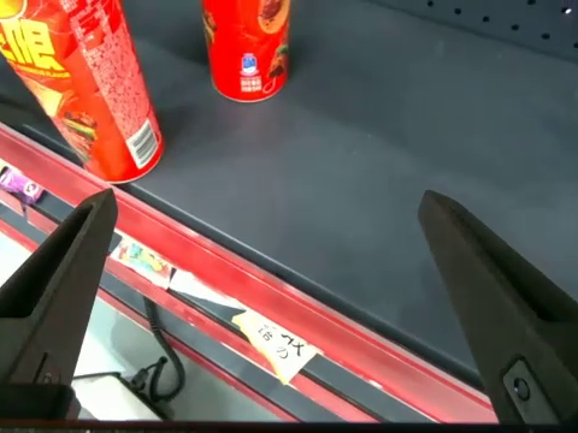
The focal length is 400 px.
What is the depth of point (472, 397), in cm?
22.2
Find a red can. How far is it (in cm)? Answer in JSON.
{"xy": [246, 23], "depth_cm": 26.7}
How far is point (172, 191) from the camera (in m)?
0.30
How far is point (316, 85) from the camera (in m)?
0.34
